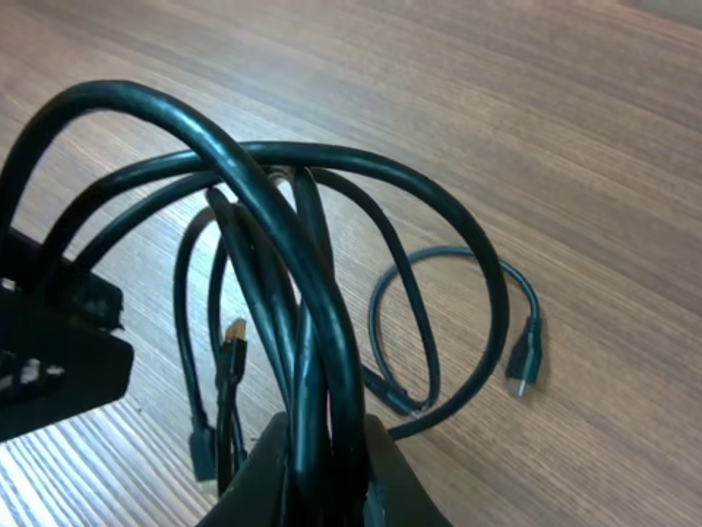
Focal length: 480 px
Q1. Relative to the camera, is the spot at <359, 85> nearer than the spot at <272, 475>?
A1. No.

Q2. distance from camera to the spot at <287, 502>?
A2. Roughly 71 mm.

Q3. Please estimate how far the spot at <550, 460> lies from the spot at <537, 268>.
A3. Roughly 127 mm.

Q4. Find the distance between the spot at <125, 264> and the spot at <359, 85>.
A4. Roughly 254 mm.

Q5. Depth of the spot at <125, 264> from the viewer?
A5. Roughly 386 mm.

Q6. Looking at this photo, is the spot at <537, 268> or the spot at <550, 460> farther from where the picture was taken?
A6. The spot at <537, 268>.

